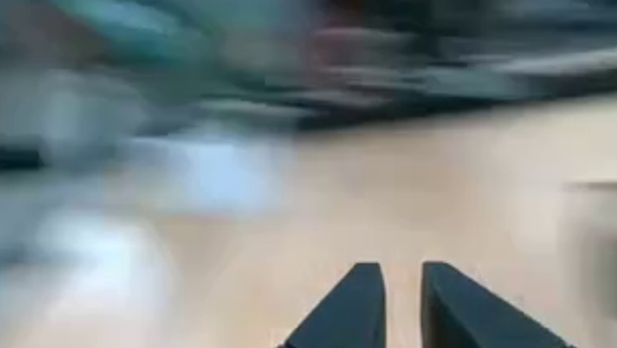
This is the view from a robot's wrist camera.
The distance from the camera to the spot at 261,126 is 0.769 meters.
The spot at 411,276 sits 0.434 meters from the camera.
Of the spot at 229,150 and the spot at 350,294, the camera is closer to the spot at 350,294.
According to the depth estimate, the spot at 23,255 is 0.569 meters from the camera.
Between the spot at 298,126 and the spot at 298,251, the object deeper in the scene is the spot at 298,126.
